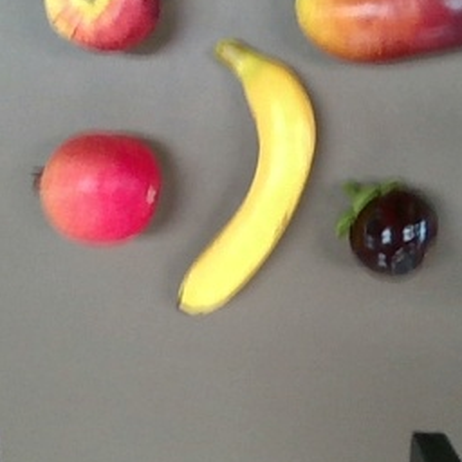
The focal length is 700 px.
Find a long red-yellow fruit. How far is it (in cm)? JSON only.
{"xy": [396, 4], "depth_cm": 41.0}
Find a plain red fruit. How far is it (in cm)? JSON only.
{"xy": [100, 188], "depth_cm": 44.9}
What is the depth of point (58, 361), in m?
0.549
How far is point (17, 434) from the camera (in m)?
0.566
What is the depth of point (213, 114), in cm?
49.5
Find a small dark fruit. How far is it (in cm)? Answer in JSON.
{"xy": [390, 226], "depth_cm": 44.2}
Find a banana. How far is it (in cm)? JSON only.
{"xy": [255, 184], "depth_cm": 46.7}
